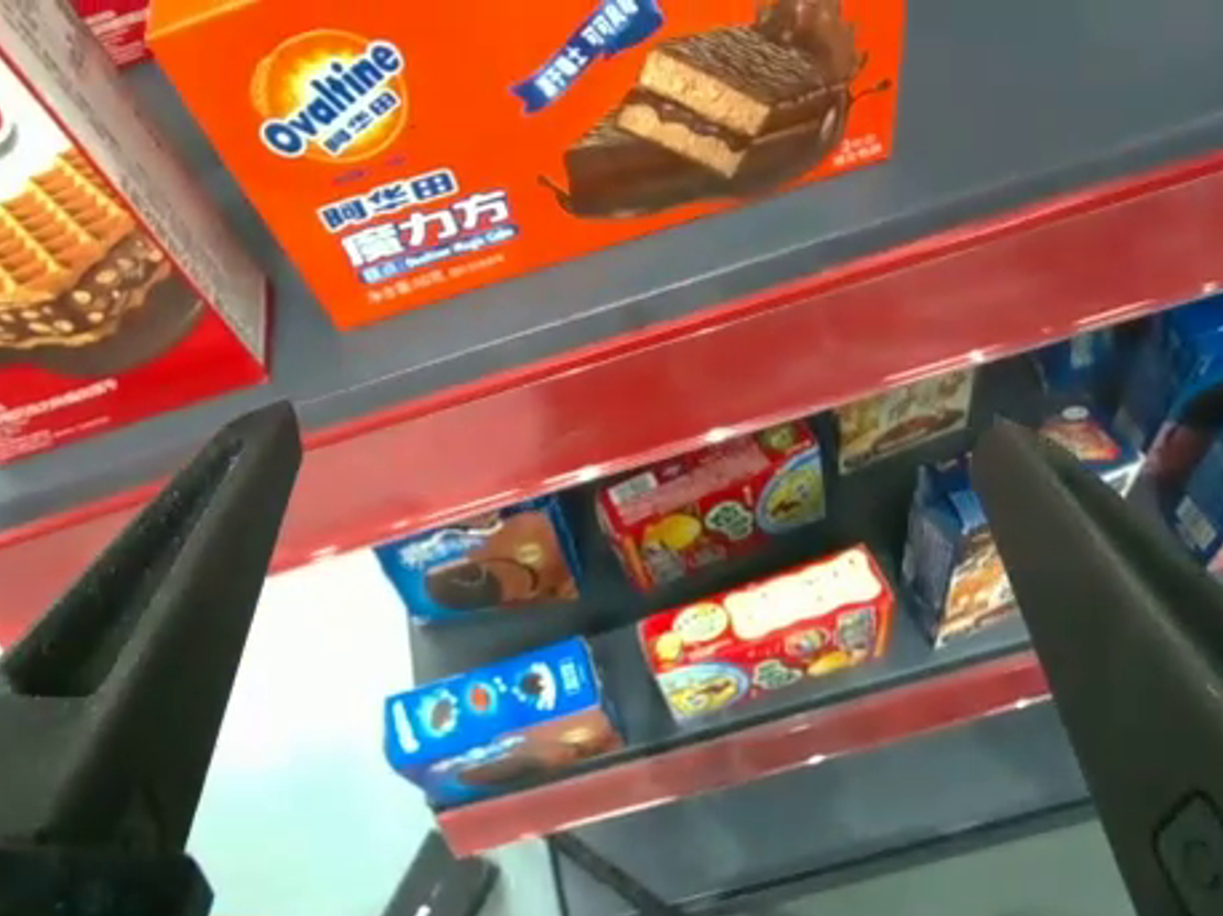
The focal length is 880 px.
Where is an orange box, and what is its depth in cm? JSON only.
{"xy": [479, 137], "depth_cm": 24.1}
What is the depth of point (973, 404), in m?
0.647
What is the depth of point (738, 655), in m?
0.576
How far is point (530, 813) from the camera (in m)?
0.649
